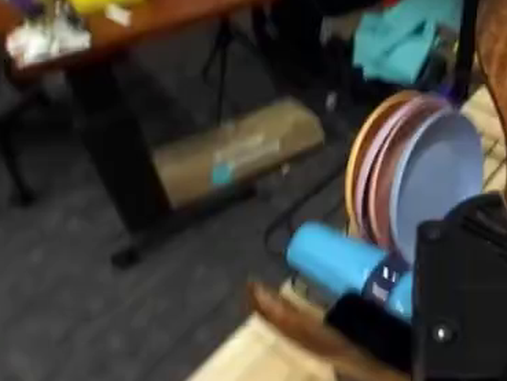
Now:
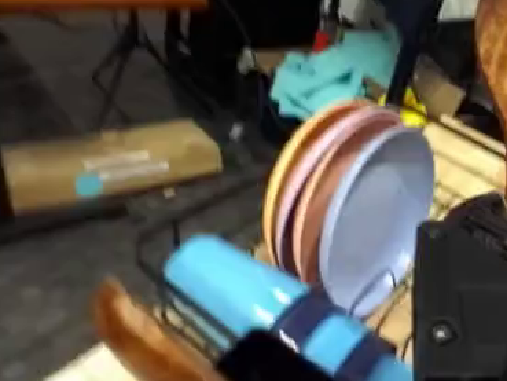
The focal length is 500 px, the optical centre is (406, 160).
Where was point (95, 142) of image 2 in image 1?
[218, 134]
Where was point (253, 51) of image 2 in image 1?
[331, 20]
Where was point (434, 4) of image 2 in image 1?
out of view
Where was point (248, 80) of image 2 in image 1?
[330, 51]
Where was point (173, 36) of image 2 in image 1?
[260, 19]
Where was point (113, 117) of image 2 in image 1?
[227, 109]
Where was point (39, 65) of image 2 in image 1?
[159, 73]
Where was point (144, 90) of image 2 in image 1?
[246, 77]
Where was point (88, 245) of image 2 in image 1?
[231, 221]
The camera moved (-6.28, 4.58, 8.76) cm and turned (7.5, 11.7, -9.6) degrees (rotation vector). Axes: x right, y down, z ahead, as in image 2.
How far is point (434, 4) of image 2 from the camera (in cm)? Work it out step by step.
In image 1: out of view, so can't triangulate
Depth by eye ≈ 149.9 cm
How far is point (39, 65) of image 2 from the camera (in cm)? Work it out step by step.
In image 1: (159, 73)
Lens distortion: small
Corrected for the turn = (159, 73) rotated by (-7.5, -11.7, 9.6) degrees = (39, 79)
Shift in y = 79 − 65 = 14 px
Pixels from centre = 79 − 160 = -81 px
Depth = (focal length × move down − pixels from centre × move ahead) / shift = (500 × 4.58 − (-81) × 8.76) / 14 = (2290 − (-709.56)) / 14 = 2999.56 / 14 = 214.3 cm
